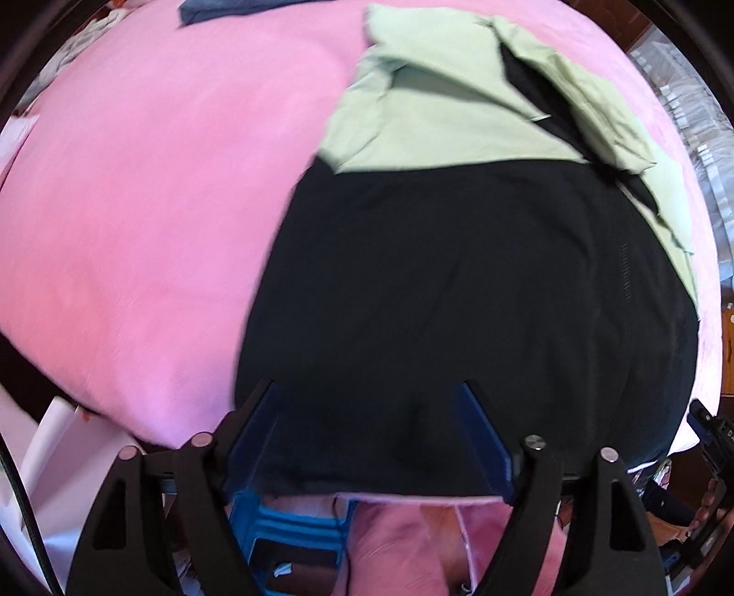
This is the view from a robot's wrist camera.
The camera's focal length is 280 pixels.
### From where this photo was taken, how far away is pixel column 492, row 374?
18.3 centimetres

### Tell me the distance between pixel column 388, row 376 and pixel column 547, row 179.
25.9 centimetres

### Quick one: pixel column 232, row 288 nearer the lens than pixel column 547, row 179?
Yes

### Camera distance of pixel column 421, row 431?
17.4 centimetres

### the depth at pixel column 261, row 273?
19.1 centimetres

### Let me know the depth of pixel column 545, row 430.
17.4 centimetres

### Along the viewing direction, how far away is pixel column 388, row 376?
18.0 centimetres

